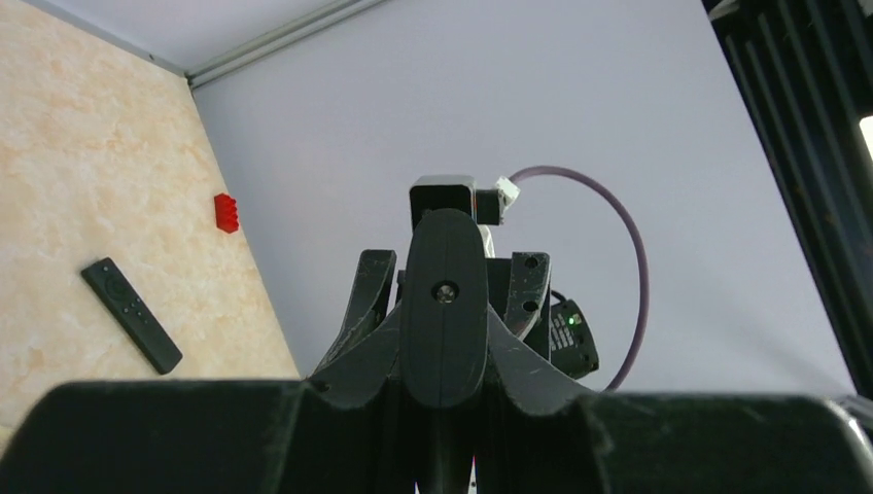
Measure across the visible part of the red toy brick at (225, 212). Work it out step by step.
True span ~ 7.2 cm
Opposite edges: (224, 193), (228, 233)
Apparent span = sqrt((228 - 224)**2 + (233 - 193)**2) = 40 px
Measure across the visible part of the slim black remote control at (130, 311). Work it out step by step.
True span ~ 15.0 cm
Opposite edges: (93, 264), (174, 367)
Apparent span = sqrt((174 - 93)**2 + (367 - 264)**2) = 131 px
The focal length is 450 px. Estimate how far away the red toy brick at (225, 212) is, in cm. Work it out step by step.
Distance from the camera = focal length * true span / apparent span = 450 * 7.2 / 40 = 81.0 cm
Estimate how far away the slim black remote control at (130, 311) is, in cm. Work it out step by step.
Distance from the camera = focal length * true span / apparent span = 450 * 15.0 / 131 = 51.5 cm
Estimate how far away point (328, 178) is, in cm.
87.7
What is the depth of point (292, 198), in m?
0.887
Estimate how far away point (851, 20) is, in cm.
174.4
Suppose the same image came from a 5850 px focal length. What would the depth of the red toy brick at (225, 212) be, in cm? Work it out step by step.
Distance from the camera = focal length * true span / apparent span = 5850 * 7.2 / 40 = 1053.0 cm
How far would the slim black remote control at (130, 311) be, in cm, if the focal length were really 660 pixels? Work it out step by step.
Distance from the camera = focal length * true span / apparent span = 660 * 15.0 / 131 = 75.6 cm
